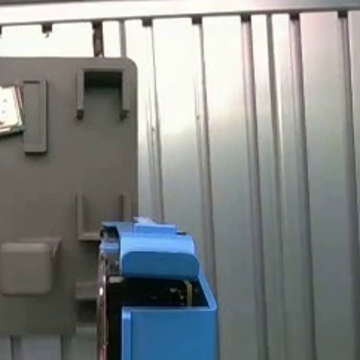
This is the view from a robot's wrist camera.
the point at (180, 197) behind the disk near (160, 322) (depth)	36.0 cm
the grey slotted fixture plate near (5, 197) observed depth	44.5 cm
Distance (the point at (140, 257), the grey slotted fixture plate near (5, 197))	34.6 cm
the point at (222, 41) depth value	48.6 cm
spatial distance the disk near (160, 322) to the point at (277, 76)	40.0 cm
